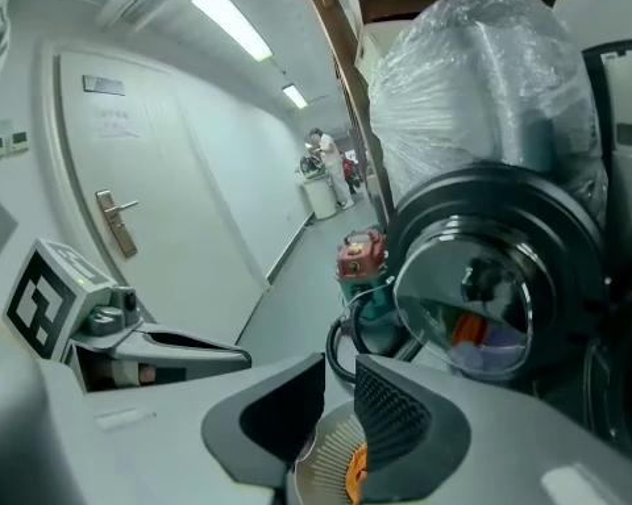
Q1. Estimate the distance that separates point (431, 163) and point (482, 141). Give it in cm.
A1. approximately 13.4 centimetres

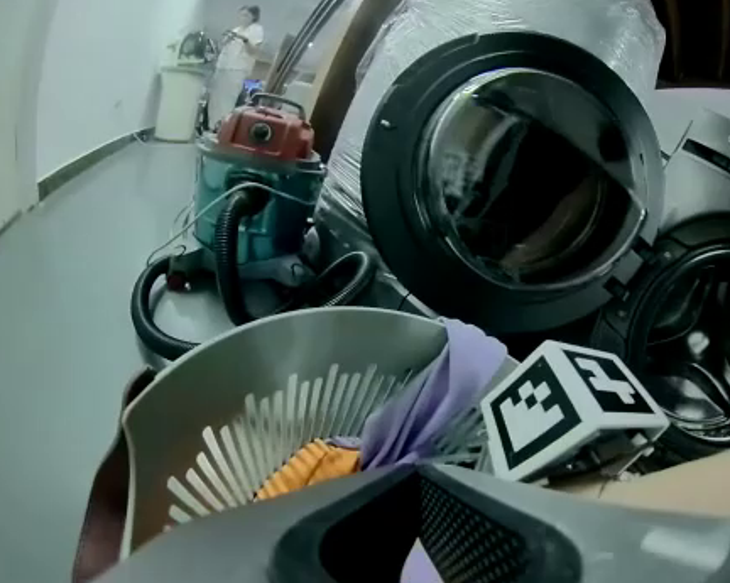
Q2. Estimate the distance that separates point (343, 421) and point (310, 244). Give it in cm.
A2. approximately 67.5 centimetres

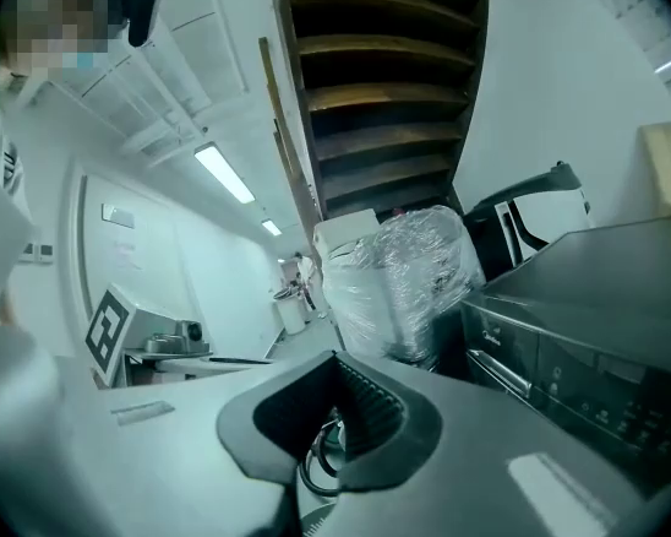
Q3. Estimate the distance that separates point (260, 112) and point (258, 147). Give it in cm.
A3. approximately 51.7 centimetres

